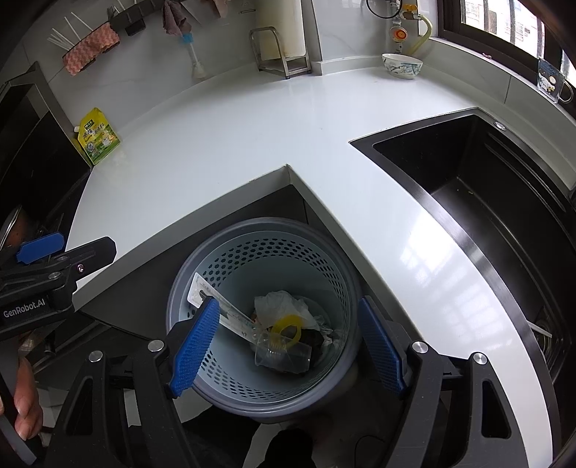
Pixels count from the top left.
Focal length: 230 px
From where the picture was taken, pixel (108, 263) is about 4.6 in away.
From the viewpoint of this photo, pixel (259, 298) is 18.1 in away.
Measured from the camera, pixel (411, 303) is 6.5 in away.
Out of pixel (371, 67) and pixel (193, 198), closest to the camera is pixel (193, 198).
The camera is separated from pixel (198, 188) by 11.8 in.
A straight line from pixel (108, 263) to pixel (146, 248) would be 6.9 in long.
From the lens, pixel (146, 248) is about 10.8 in away.
